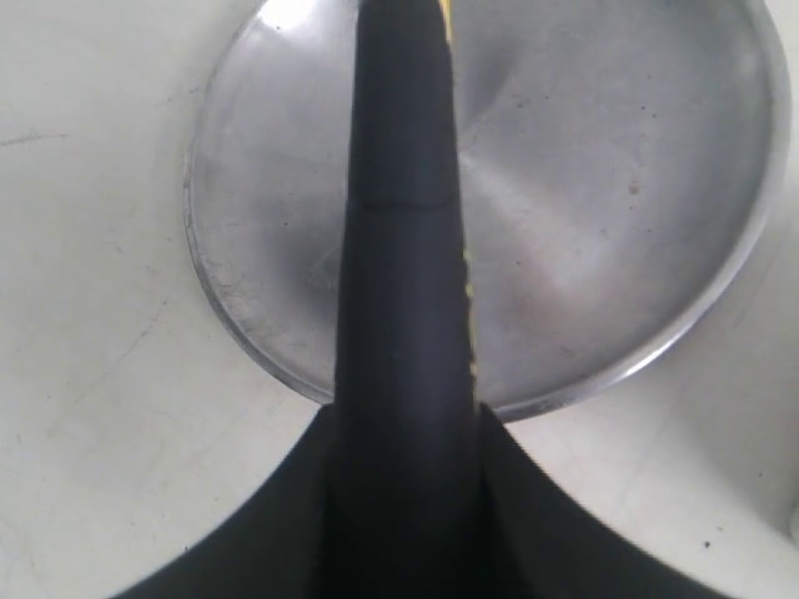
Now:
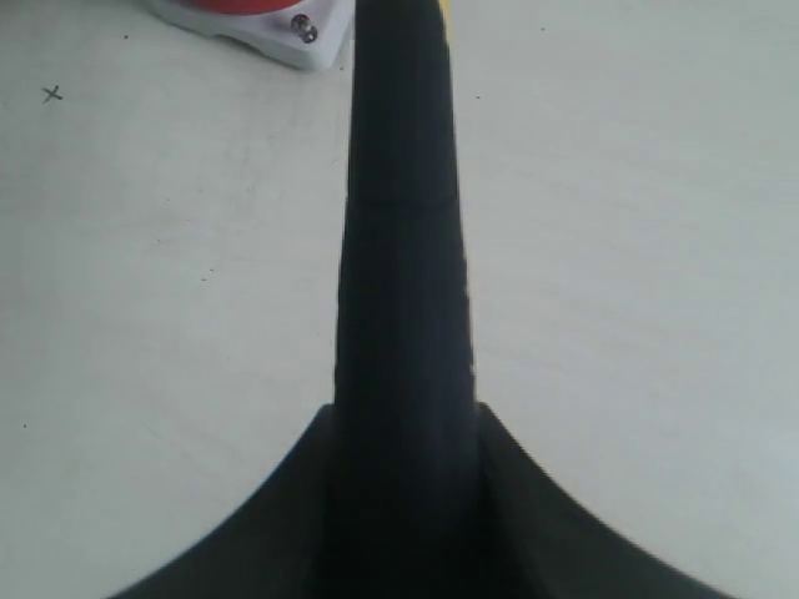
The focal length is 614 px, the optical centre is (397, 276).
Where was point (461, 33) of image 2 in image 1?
out of view
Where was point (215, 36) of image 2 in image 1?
out of view
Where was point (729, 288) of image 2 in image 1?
out of view
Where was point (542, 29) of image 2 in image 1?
out of view
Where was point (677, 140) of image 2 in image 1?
out of view
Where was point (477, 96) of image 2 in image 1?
out of view
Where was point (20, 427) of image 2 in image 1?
out of view
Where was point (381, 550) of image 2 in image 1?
on the gripper
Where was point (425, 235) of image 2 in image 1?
moved
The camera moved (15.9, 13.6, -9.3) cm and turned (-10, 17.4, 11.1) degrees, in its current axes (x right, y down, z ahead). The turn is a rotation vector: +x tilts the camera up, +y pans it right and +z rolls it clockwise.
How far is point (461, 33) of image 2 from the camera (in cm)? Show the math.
Match in image 1: out of view, so can't triangulate
Estimated depth ≈ 27.1 cm
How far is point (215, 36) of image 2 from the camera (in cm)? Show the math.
Match in image 1: out of view, so can't triangulate
Estimated depth ≈ 27.8 cm
